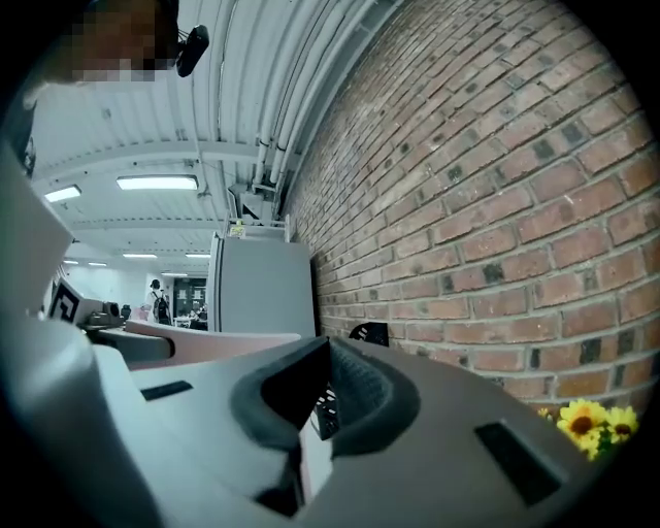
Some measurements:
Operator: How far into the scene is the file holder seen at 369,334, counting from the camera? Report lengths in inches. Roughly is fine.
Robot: 18
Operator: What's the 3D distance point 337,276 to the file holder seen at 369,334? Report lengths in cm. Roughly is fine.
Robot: 35
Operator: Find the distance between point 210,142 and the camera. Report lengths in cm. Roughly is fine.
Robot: 119
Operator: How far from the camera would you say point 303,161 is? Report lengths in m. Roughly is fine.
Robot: 1.38
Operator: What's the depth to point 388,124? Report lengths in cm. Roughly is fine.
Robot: 44
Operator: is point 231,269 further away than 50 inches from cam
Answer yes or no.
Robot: no
